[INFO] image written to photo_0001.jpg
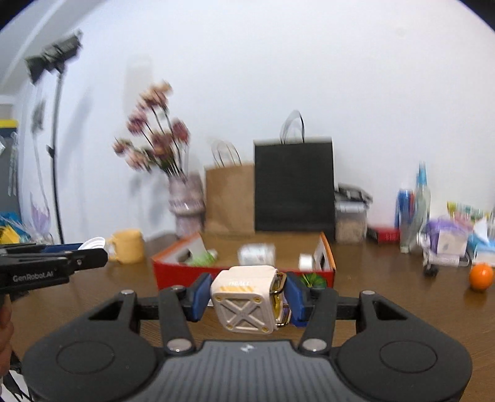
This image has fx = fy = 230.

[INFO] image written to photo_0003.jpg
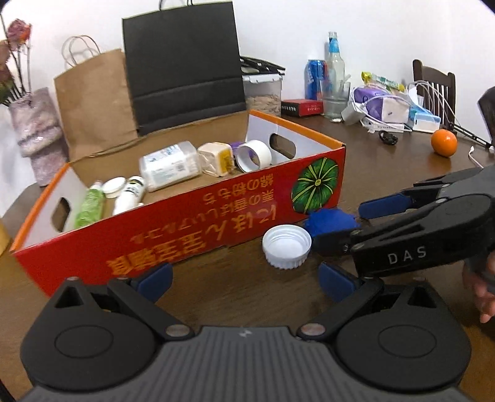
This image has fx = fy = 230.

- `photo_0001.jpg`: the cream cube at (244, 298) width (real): 3.5 centimetres
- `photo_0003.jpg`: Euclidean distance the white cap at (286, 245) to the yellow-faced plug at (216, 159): 16.9 centimetres
